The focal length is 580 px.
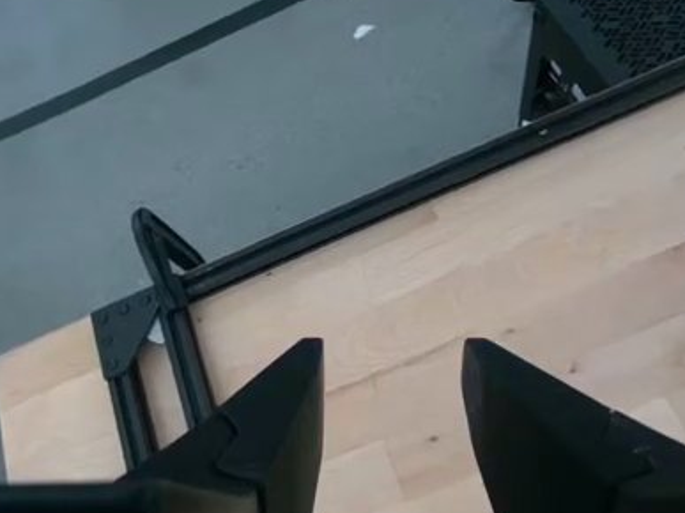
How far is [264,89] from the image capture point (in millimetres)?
1650

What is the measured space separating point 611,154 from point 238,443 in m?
0.468

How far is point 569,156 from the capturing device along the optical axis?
46.7cm

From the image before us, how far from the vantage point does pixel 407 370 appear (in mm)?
436

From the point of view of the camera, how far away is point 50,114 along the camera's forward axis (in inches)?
70.60

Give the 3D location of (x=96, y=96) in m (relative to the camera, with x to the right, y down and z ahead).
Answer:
(-0.762, -0.496, 1.779)

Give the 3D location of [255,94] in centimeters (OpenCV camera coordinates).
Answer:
(-24.8, -46.3, 165.0)

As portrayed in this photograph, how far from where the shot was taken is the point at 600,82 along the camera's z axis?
805mm

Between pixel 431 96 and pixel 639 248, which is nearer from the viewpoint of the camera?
pixel 639 248

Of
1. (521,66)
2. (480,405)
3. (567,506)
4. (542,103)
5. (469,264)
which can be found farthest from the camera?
(521,66)

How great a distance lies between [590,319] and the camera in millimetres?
422

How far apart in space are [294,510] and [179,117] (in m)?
1.729

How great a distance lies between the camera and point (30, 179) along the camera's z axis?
1.722 metres

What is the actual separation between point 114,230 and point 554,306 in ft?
4.644

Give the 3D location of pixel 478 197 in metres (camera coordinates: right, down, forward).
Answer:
(0.112, -0.049, 0.471)

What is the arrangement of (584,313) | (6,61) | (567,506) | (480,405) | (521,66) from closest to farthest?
(567,506) < (480,405) < (584,313) < (521,66) < (6,61)

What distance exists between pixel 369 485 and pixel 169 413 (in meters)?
0.169

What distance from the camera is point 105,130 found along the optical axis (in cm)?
172.4

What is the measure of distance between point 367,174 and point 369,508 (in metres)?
1.148

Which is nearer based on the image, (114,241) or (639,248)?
(639,248)

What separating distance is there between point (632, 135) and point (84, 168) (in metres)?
1.592

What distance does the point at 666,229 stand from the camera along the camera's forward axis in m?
0.433

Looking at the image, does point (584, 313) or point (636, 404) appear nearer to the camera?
point (636, 404)
